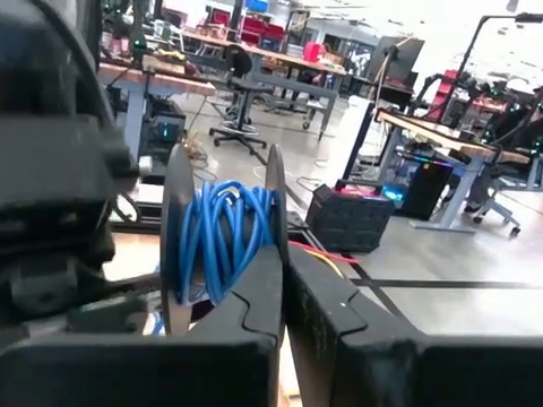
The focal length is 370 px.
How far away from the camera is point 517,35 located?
3245mm

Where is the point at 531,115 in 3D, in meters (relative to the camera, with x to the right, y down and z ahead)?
(1.999, -0.677, 2.919)

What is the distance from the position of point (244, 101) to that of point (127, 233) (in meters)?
3.327

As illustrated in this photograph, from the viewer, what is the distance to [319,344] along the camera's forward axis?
7.0 centimetres

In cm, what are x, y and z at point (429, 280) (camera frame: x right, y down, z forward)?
(95.8, 47.3, 228.7)

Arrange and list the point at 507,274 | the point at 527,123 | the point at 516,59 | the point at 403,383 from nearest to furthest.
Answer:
1. the point at 403,383
2. the point at 507,274
3. the point at 527,123
4. the point at 516,59

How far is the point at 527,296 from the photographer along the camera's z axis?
2.439 metres

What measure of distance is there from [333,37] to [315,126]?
118.2cm

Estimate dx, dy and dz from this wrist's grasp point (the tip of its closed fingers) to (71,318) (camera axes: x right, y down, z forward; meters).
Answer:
(-0.080, 0.027, 0.026)

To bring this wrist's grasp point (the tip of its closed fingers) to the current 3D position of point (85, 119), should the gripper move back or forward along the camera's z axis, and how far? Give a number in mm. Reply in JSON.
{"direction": "forward", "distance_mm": 21}

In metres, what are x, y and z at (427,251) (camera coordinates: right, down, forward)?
(1.105, 0.343, 2.676)

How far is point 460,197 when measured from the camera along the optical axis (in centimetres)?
306.7

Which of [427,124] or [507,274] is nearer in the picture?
[507,274]

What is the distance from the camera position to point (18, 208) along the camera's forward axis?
4.43 inches

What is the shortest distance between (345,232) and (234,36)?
119.13 inches

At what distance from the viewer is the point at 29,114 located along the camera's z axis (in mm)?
132

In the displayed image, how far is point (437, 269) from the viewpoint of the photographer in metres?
2.460

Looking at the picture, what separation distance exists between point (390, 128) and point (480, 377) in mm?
3694

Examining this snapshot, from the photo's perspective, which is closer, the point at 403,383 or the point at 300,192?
the point at 403,383

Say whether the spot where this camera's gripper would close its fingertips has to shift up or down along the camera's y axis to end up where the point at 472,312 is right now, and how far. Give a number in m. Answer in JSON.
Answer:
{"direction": "down", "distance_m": 0.592}

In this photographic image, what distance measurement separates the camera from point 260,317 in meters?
0.064

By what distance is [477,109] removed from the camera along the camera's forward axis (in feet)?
10.731

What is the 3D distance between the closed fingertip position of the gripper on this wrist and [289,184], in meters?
3.094

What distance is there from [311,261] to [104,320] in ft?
0.317

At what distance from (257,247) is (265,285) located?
1.19 inches

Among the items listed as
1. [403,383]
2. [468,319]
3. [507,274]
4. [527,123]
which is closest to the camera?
[403,383]

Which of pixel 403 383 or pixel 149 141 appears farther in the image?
pixel 149 141
